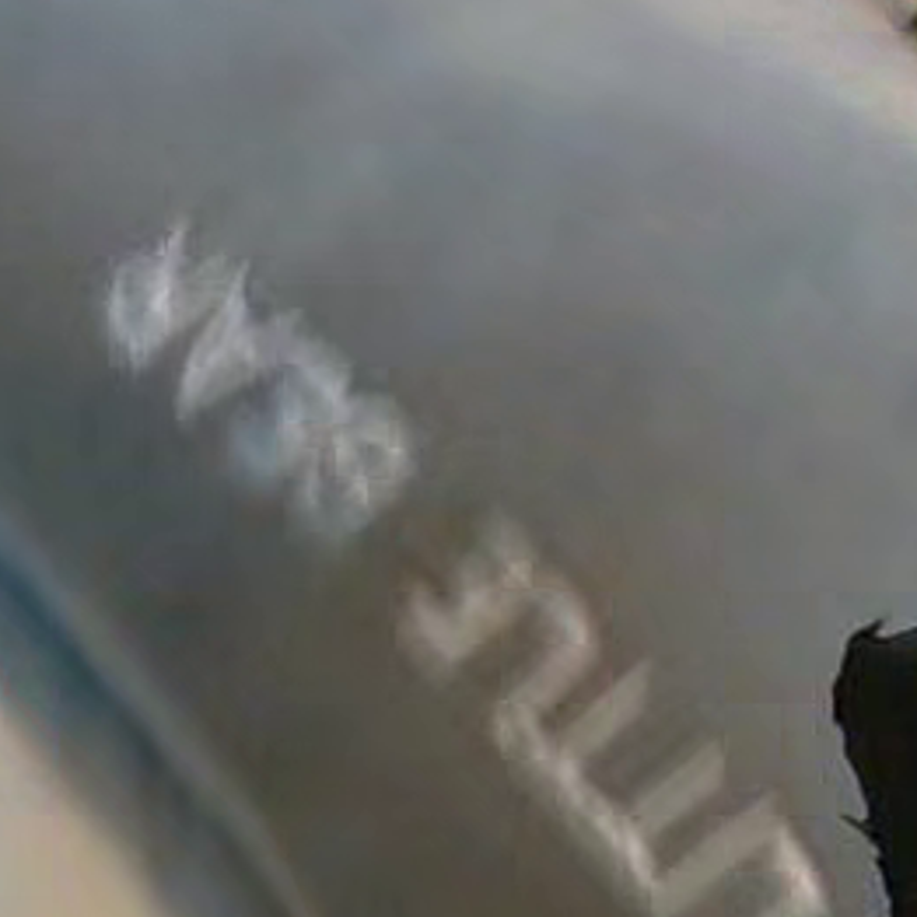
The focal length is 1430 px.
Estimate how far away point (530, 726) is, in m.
0.21
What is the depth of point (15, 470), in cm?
27.2
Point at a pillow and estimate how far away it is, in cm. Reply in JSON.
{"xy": [460, 379], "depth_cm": 23.7}
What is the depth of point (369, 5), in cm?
28.7
